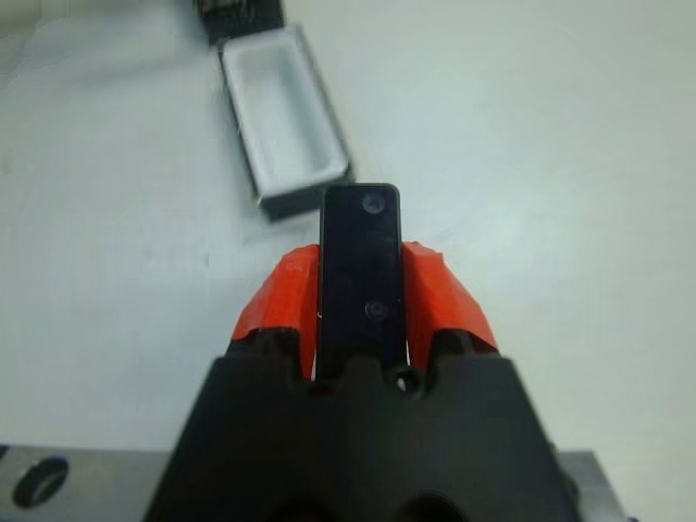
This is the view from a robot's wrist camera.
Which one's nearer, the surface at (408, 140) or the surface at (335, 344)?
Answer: the surface at (335, 344)
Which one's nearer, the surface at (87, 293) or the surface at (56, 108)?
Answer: the surface at (87, 293)
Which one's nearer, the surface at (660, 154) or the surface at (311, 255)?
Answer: the surface at (311, 255)
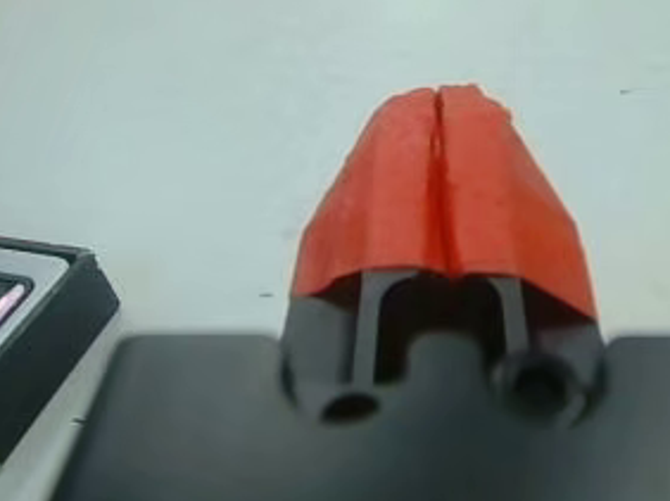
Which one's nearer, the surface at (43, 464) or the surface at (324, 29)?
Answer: the surface at (43, 464)
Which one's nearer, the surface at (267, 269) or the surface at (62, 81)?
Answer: the surface at (267, 269)
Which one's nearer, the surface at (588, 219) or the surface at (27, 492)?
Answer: the surface at (27, 492)
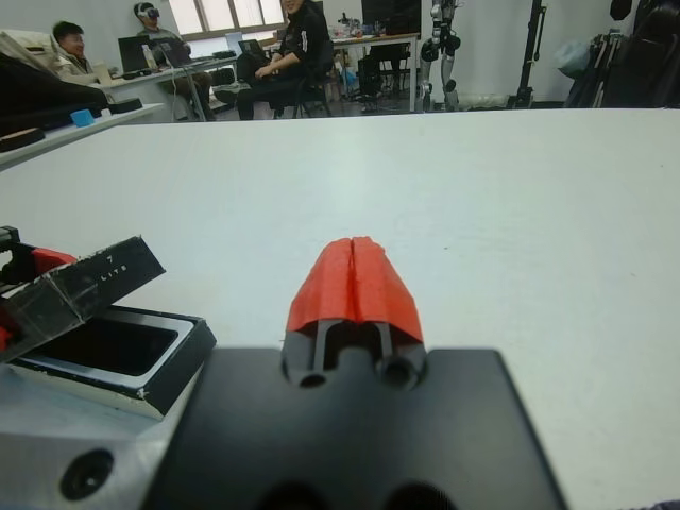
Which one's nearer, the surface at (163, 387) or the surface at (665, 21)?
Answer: the surface at (163, 387)
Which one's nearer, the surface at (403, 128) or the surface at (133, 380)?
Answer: the surface at (133, 380)
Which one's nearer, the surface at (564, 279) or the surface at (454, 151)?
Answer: the surface at (564, 279)
